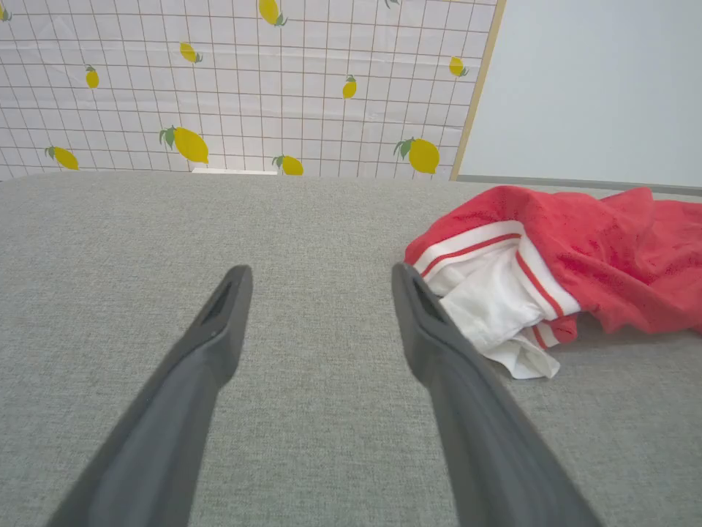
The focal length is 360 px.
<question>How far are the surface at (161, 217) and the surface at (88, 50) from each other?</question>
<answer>Approximately 693 mm</answer>
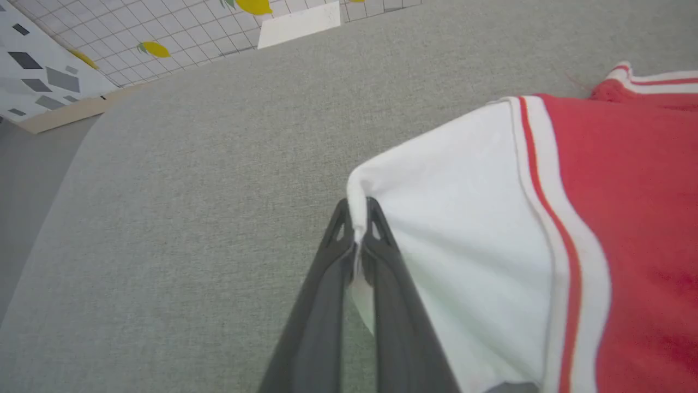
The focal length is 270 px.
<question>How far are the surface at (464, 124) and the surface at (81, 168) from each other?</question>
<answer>Approximately 369 mm</answer>
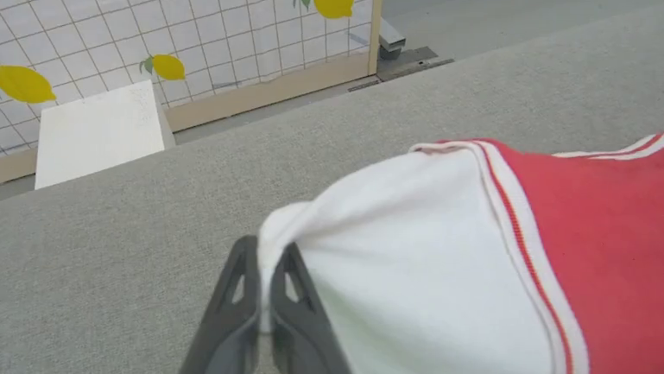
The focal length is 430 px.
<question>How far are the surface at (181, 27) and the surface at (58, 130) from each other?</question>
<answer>Approximately 288 mm</answer>
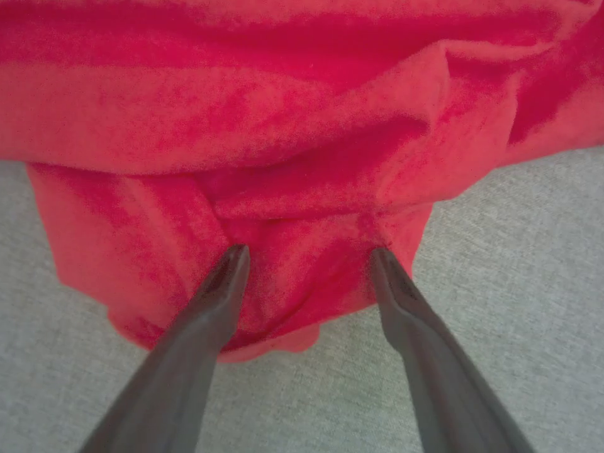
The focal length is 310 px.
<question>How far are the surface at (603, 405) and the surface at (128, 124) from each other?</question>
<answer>Approximately 202 mm</answer>
